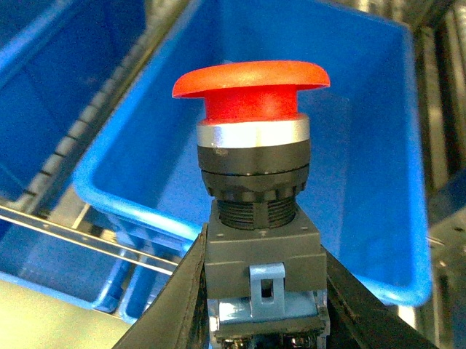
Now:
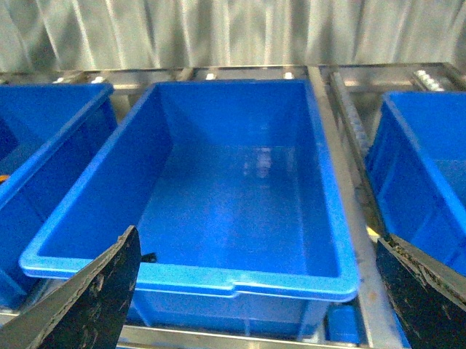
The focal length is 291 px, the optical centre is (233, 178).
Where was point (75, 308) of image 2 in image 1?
on the gripper
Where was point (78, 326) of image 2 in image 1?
on the gripper
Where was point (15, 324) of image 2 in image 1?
on the gripper
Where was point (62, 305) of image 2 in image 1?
on the gripper
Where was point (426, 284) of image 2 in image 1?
on the gripper
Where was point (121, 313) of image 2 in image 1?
on the gripper
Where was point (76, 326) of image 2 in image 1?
on the gripper
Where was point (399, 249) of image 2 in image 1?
on the gripper
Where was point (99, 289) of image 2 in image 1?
on the gripper
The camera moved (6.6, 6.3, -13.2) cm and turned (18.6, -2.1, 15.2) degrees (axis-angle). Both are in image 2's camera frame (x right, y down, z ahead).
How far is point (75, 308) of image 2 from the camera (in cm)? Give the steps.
Match in image 1: it moves with the camera, so can't triangulate
Depth by eye ≈ 6.7 cm
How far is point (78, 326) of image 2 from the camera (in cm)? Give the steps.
Match in image 1: it moves with the camera, so can't triangulate
Depth by eye ≈ 6.8 cm
